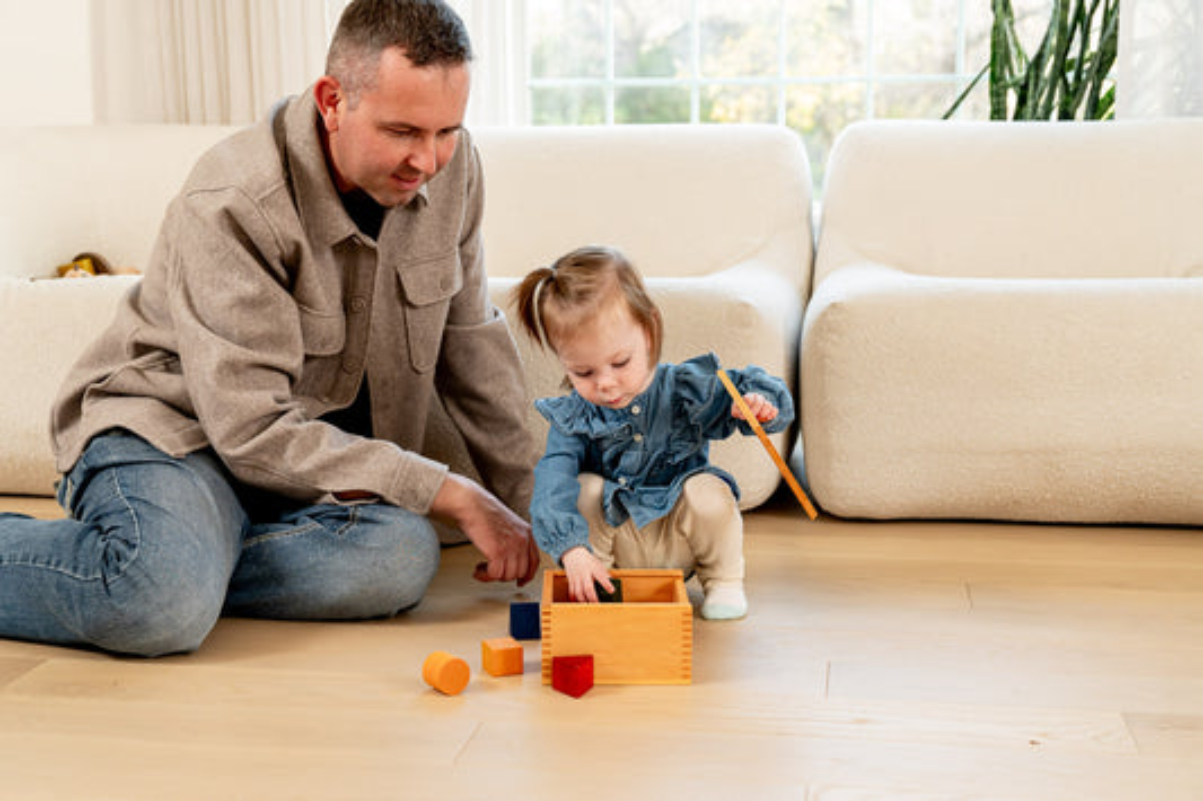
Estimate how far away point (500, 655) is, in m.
1.447
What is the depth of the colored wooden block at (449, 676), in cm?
138.1
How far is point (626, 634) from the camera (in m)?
1.430
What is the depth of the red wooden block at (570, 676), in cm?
138.9
